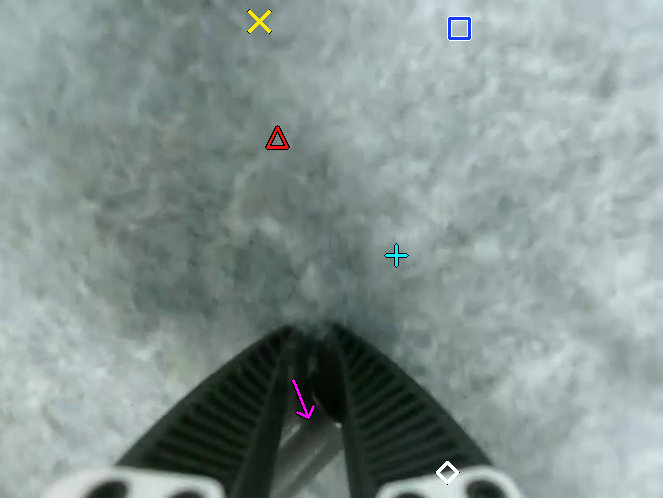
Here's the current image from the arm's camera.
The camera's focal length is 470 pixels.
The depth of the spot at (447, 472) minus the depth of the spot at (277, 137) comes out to -42 mm.
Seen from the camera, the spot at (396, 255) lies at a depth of 120 mm.
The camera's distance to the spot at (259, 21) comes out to 111 mm.
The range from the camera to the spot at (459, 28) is 105 mm.
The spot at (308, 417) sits 120 mm from the camera.
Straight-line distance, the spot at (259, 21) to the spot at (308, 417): 98 mm.
